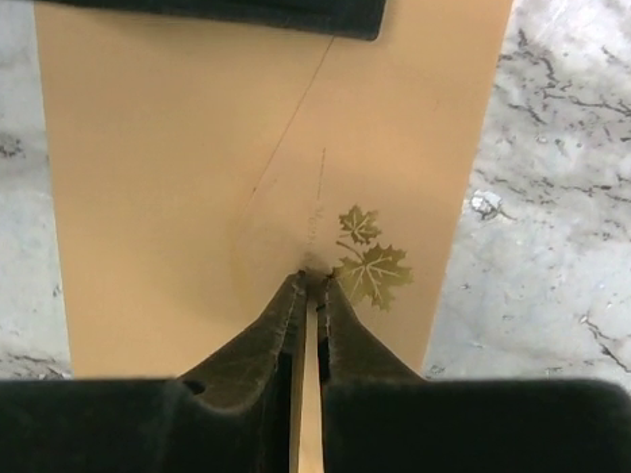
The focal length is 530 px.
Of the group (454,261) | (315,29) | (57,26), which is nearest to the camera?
(315,29)

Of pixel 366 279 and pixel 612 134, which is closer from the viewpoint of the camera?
pixel 612 134

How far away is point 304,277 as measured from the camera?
0.145 meters

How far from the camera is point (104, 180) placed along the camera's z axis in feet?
0.473

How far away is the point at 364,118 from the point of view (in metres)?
0.130

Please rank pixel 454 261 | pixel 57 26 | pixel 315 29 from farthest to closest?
1. pixel 454 261
2. pixel 57 26
3. pixel 315 29

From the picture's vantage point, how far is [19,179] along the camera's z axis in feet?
0.482

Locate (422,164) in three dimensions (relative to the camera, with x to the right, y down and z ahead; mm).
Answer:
(27, -19, 134)

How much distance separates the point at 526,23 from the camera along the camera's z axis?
118 mm

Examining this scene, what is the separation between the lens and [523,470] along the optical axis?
3.0 centimetres

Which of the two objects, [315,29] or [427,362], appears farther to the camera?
[427,362]

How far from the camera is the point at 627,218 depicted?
0.451ft

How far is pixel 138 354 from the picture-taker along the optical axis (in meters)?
0.171

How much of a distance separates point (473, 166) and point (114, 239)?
101 mm

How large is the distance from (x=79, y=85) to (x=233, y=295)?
70 millimetres

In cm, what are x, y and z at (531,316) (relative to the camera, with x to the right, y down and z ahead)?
(6.4, 2.4, 15.4)

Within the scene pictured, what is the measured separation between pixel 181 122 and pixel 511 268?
0.097 metres

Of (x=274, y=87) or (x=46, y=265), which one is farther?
(x=46, y=265)

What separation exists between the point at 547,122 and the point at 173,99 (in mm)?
93

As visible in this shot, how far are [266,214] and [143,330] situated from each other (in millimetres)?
58

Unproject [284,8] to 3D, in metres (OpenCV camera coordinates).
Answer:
(-0.006, -0.043, 0.098)

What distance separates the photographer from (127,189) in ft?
0.476

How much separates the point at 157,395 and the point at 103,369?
0.508ft
